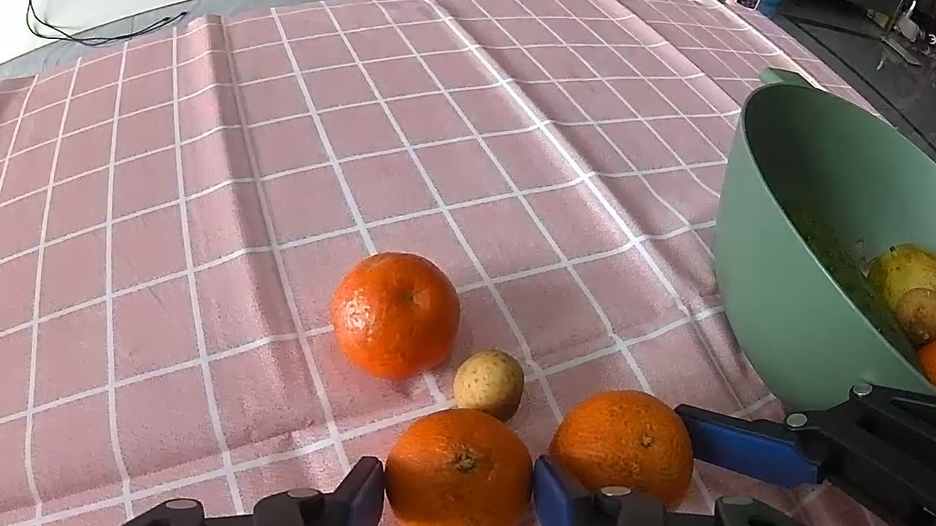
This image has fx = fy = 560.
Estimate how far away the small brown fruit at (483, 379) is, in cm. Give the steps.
Physical size ~ 2.2 cm
Edges: (457, 372), (522, 391)
Size in pixels = sqrt((522 - 457)**2 + (391 - 372)**2) = 68 px
Depth = focal length * physical size / size in pixels = 560 * 2.2 / 68 = 18.1 cm
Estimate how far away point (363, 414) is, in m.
0.187
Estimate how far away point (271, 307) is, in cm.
20.5
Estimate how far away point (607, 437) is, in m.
0.159
